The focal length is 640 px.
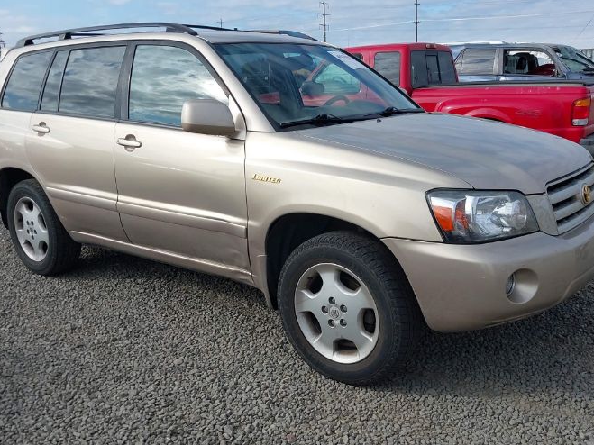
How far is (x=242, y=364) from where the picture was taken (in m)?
3.51

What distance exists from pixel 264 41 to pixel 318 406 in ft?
7.62

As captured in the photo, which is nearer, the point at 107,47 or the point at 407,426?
the point at 407,426

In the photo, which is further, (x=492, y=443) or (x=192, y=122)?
(x=192, y=122)

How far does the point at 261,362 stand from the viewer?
353cm

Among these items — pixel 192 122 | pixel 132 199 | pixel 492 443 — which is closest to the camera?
pixel 492 443

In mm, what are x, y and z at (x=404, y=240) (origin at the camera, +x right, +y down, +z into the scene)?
(483, 83, 2847)

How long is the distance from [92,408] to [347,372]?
1.25 m

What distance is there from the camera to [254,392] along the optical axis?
322 cm

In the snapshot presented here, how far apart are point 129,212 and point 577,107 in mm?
5267

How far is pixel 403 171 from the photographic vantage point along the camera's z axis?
2.91 metres

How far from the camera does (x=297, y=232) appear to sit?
3.51m

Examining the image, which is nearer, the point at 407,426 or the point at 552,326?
the point at 407,426

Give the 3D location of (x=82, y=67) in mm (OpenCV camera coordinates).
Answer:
(-1506, -1093, 4526)

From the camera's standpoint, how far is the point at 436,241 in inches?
110

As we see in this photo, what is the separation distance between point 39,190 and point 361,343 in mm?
2914

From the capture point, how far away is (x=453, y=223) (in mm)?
2783

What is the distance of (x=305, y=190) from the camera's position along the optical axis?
3136 millimetres

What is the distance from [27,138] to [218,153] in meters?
1.98

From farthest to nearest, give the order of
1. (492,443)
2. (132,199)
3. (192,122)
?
(132,199)
(192,122)
(492,443)

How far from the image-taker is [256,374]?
134 inches

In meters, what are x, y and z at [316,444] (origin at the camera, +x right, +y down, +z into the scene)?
(0.09, 0.97, 2.76)

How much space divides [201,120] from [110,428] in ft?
5.19
